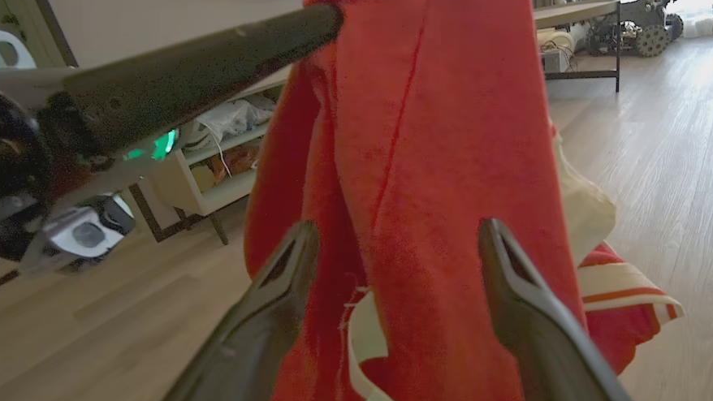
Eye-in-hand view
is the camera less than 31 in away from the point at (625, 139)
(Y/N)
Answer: N
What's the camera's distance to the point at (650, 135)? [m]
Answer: About 1.432 m.
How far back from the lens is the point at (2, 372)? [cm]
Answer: 115.2 cm from the camera.
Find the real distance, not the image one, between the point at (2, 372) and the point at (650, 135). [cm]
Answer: Around 217.7 cm.
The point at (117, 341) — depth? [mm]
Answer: Maybe 1142 mm.
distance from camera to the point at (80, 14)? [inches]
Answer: About 57.6 in.
